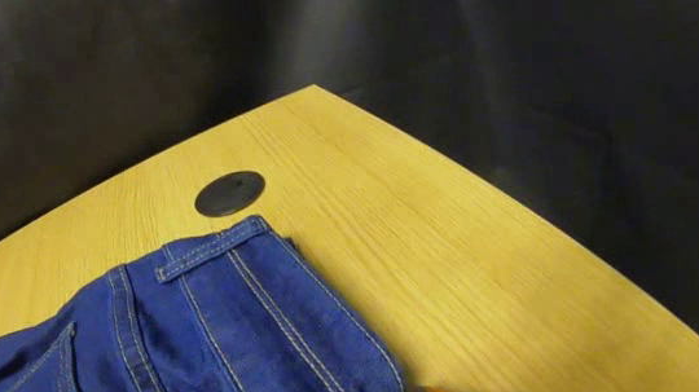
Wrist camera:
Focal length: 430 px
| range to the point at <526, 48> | 52.5 cm. |
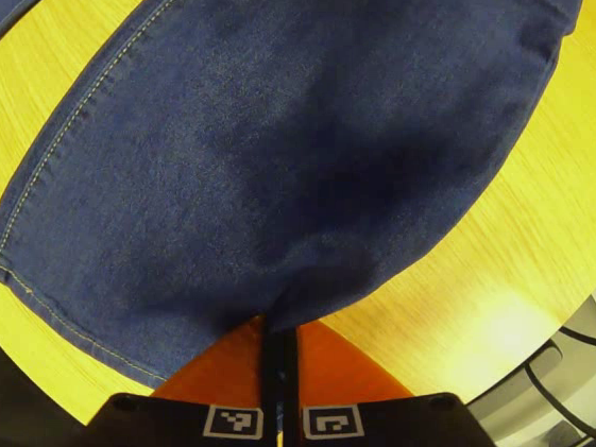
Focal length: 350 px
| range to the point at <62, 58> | 12.4 cm. |
